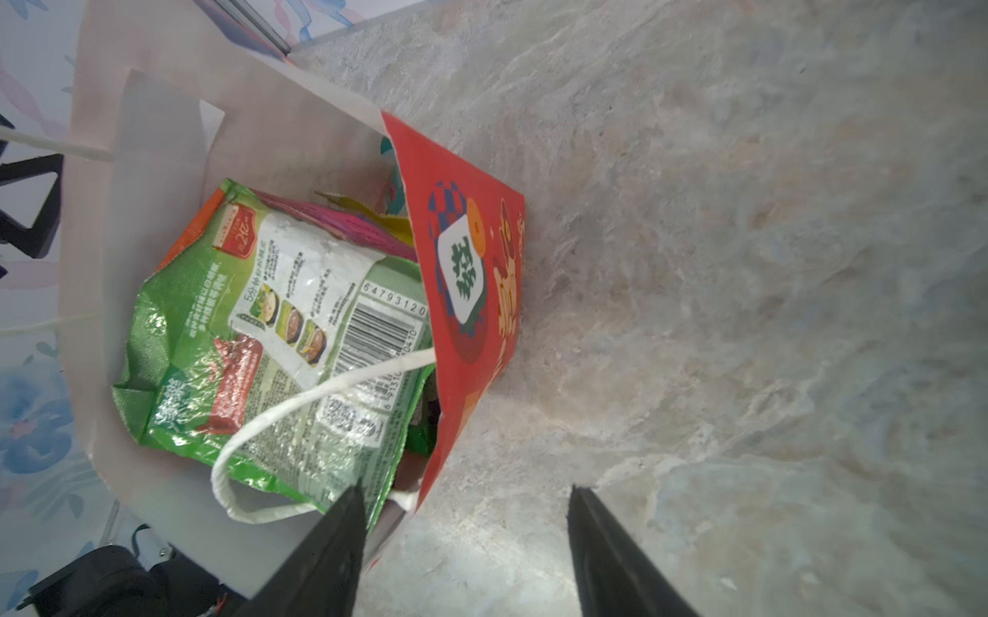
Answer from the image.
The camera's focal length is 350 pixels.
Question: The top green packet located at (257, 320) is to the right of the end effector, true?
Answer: no

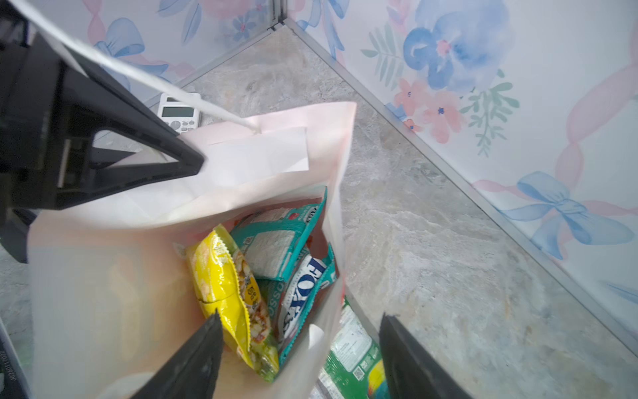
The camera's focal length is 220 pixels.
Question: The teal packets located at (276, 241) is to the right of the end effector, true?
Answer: no

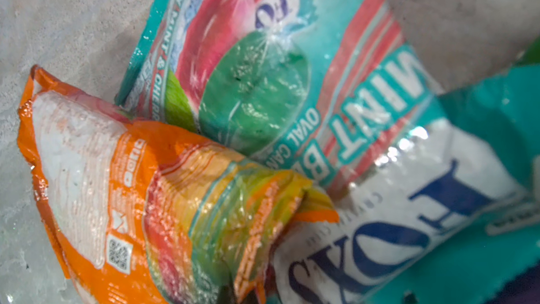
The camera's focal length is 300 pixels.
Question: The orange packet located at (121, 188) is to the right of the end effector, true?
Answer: no

